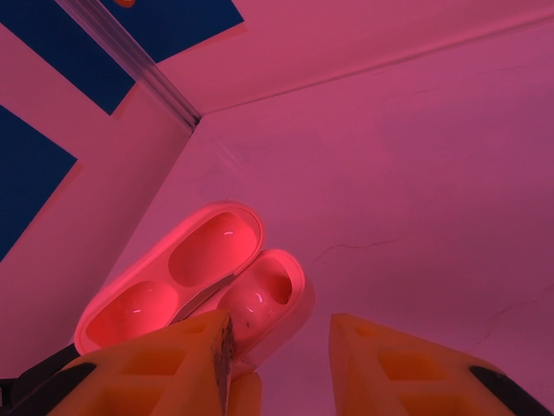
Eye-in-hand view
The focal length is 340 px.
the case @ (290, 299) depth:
4 inches
